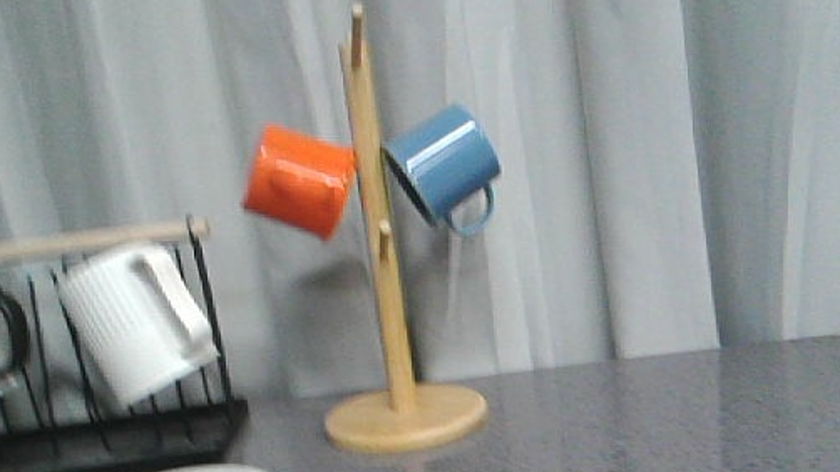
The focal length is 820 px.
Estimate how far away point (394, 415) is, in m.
0.66
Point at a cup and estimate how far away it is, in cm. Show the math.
Pixel: (442, 161)
Opposite edges: (411, 201), (492, 147)
Span in pixels = √((492 − 411)² + (201 − 147)²) = 97 px
Physical span ≈ 7.3 cm
Distance from the camera = focal length × physical span / span in pixels = 820 × 7.3 / 97 = 61.7 cm
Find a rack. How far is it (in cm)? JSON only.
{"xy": [56, 429], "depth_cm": 73.1}
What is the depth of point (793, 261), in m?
0.74
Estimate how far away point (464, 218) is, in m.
0.69
